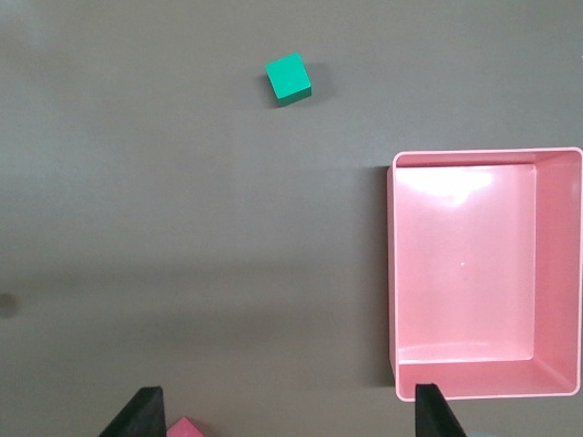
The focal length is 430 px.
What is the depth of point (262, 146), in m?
0.626
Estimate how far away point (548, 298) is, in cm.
61.3
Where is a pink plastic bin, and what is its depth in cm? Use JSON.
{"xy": [557, 381], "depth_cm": 57.9}
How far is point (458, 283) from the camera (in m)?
0.641
